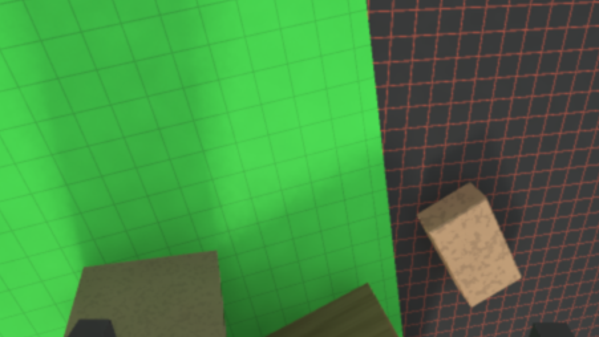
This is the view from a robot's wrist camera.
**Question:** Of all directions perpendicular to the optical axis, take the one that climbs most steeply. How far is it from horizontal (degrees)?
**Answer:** 29

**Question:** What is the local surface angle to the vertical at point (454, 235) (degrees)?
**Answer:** 90

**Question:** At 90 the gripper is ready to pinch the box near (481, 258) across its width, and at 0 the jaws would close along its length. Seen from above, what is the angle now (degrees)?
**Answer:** 60

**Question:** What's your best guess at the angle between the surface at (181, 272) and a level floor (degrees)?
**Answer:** 90

